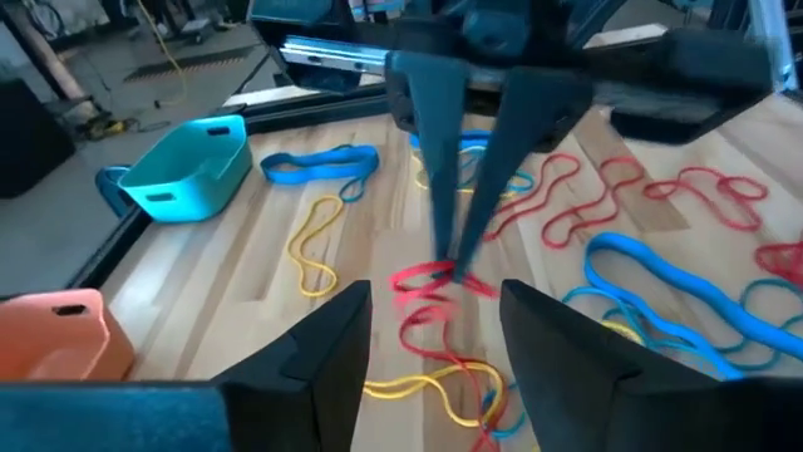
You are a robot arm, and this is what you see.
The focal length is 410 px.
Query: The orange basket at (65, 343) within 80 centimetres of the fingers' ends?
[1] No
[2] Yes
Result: 2
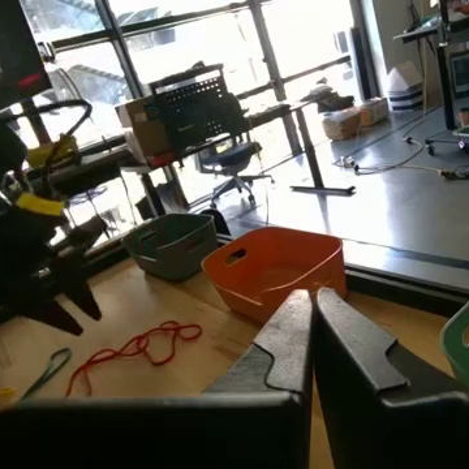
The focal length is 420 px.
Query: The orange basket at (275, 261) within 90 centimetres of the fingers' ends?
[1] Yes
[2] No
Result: 1
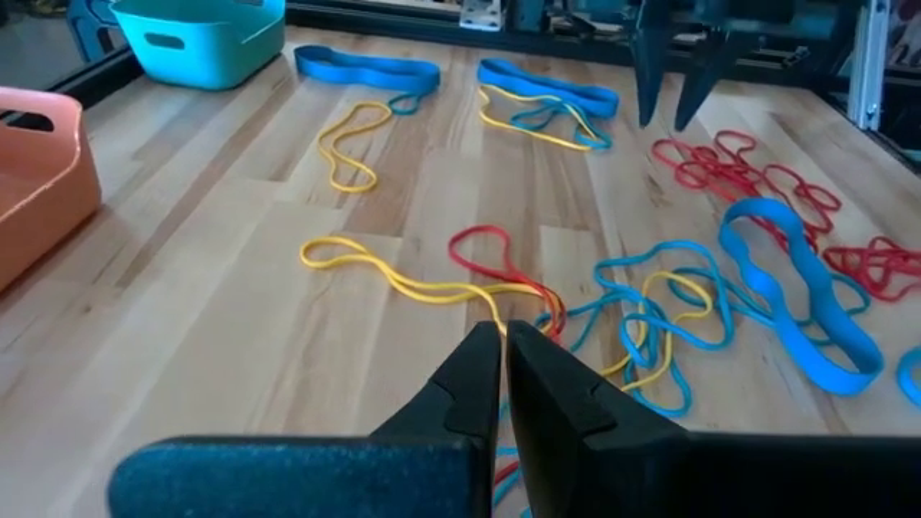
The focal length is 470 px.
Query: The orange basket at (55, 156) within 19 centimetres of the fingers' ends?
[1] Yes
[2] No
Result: 2
